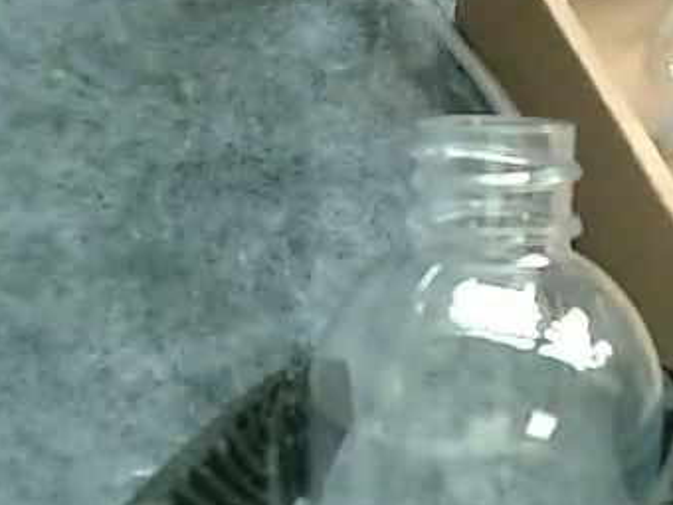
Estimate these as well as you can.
Q: Tell me the distance between the camera and the spot at pixel (569,111).
A: 18.3 centimeters
Q: Estimate the distance between the camera and the spot at pixel (452,244).
A: 10.9 centimeters
Q: What depth does the camera see the spot at pixel (478,4) at?
A: 20.9 centimeters
Q: i need the depth for the spot at pixel (177,393)
A: 17.9 centimeters
Q: What's the depth of the spot at pixel (254,381) in this frame?
A: 18.1 centimeters
Q: Quick one: depth of the spot at pixel (462,254)?
A: 10.8 centimeters
Q: Taking depth into account, what's the distance between the spot at pixel (452,244) and the spot at pixel (478,4)?
A: 11.7 centimeters
